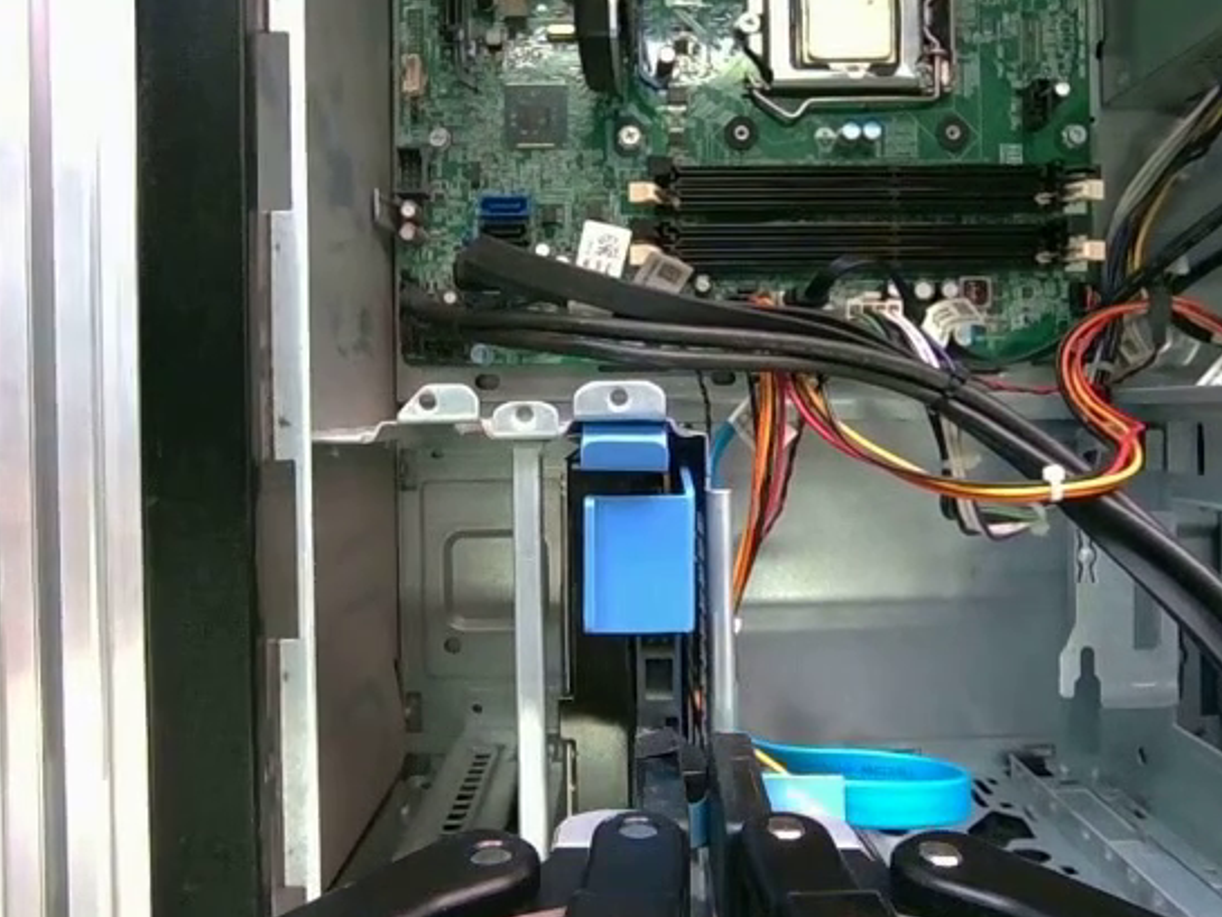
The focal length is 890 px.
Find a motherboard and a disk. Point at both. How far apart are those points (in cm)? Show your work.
Motherboard: at (824, 88), depth ≈ 30.7 cm
Disk: at (642, 563), depth ≈ 16.8 cm
Difference in the image plane ≈ 15.5 cm
Depth difference = 30.7 - 16.8 = 13.9 cm
Straight-line distance = √(difference in the image plane² + depth difference²) = √(15.5² + 13.9²) = 20.8 cm
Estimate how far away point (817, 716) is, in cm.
32.6
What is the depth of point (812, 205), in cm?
30.5
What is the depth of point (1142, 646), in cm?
27.0
